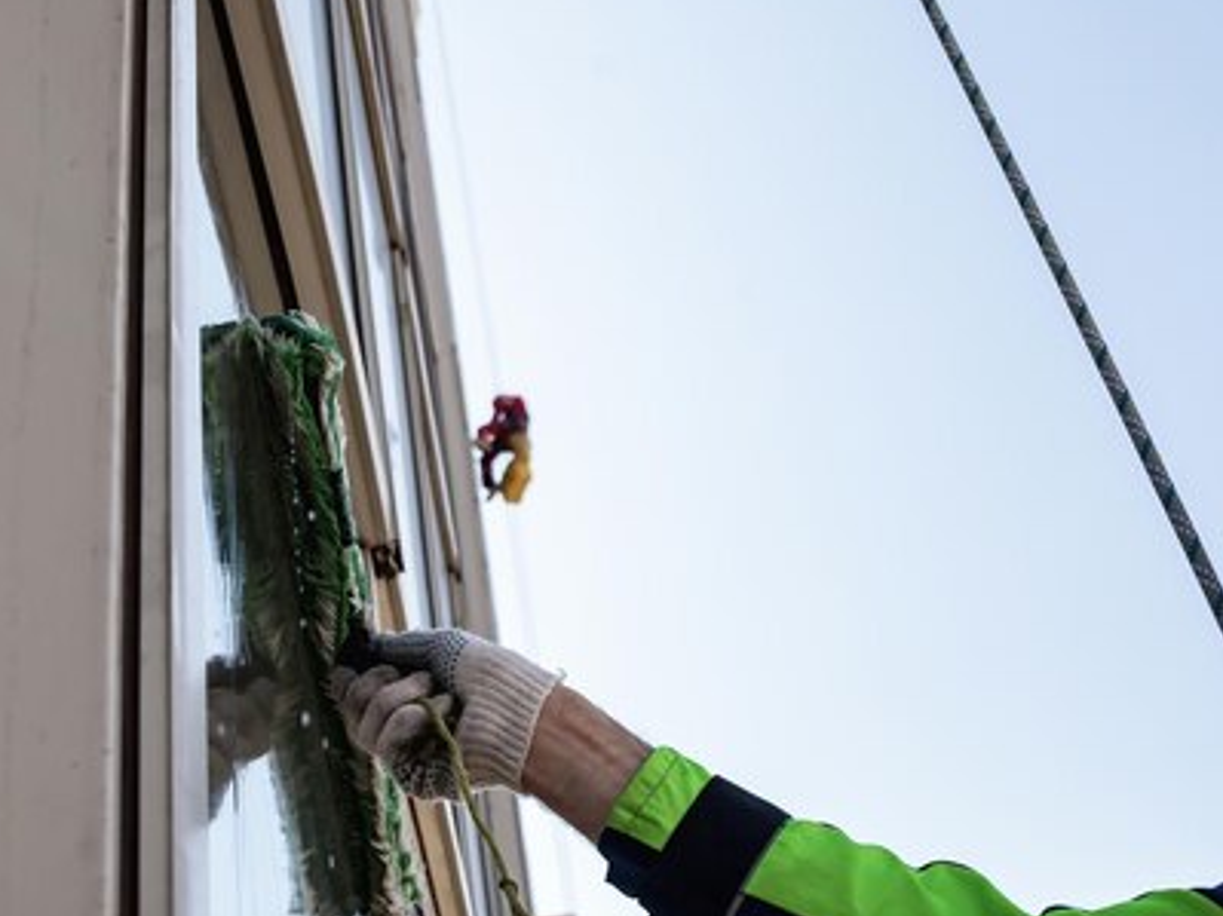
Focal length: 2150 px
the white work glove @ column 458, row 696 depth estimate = 1.48 meters
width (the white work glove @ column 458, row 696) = 0.11 meters
